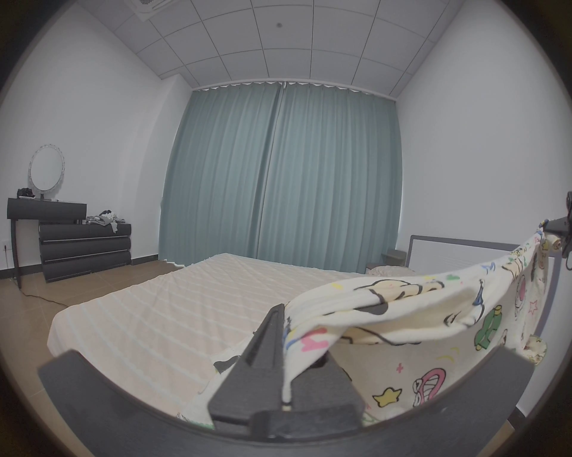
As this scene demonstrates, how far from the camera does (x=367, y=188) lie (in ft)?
5.572

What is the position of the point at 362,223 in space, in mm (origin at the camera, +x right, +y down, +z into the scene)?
(916, -53, 1706)

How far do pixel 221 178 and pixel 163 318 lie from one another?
1.735 m

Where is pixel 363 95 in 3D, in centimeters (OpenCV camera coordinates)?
(115.8, -196.6, 167.6)

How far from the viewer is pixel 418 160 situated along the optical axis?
1.320 m

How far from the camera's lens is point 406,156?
1544 millimetres

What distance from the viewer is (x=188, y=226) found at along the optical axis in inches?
73.09

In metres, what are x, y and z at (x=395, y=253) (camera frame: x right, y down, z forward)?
(1.332, 0.302, 1.609)

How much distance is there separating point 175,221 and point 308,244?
5.948 ft

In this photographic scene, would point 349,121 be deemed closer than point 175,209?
Yes

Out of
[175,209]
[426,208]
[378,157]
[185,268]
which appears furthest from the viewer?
[175,209]

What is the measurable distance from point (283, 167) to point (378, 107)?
67.87 inches

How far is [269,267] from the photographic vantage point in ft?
4.197

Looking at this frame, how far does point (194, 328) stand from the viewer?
0.410 m

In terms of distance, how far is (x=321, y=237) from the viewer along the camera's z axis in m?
1.742

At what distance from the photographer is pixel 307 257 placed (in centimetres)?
175.6

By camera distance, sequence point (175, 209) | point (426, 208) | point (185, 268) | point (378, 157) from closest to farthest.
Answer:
point (185, 268)
point (426, 208)
point (378, 157)
point (175, 209)

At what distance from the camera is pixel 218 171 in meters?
1.818

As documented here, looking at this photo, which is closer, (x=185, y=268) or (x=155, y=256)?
(x=185, y=268)

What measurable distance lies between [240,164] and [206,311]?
5.637ft

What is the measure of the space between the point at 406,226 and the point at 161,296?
2228 millimetres

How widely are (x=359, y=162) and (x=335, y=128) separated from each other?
540 mm

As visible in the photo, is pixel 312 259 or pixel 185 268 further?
pixel 312 259
